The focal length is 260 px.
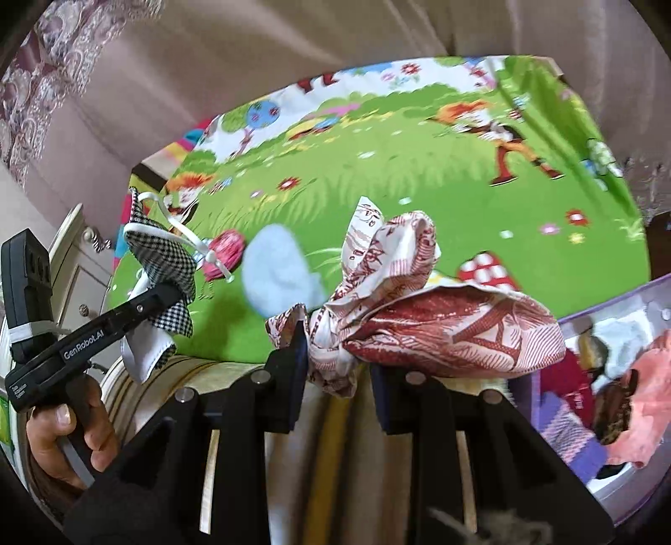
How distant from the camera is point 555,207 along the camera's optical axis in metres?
0.212

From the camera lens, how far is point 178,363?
218 millimetres

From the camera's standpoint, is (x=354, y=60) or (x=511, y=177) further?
(x=354, y=60)

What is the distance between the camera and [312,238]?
11.68 inches

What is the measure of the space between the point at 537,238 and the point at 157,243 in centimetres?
32.1

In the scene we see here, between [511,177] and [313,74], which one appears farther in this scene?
[313,74]

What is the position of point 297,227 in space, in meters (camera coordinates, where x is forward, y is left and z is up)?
(0.317, 0.051, 0.042)

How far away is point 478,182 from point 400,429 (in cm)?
29.0

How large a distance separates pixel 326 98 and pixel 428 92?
0.245 metres

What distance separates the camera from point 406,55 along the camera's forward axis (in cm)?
46.5

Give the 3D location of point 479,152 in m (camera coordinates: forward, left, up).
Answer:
(0.296, -0.193, 0.149)

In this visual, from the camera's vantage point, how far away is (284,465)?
0.111 metres

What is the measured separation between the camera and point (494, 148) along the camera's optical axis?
11.54 inches

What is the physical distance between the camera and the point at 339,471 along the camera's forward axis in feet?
0.342

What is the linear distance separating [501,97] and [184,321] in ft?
1.989

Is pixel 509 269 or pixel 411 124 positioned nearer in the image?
pixel 509 269

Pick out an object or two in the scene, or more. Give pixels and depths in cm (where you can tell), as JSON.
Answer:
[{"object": "crumpled red-and-white patterned cloth", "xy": [440, 331], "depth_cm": 8.3}, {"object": "white cabinet", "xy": [80, 268]}, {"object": "purple-rimmed container", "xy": [596, 377]}]

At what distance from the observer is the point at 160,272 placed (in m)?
0.155
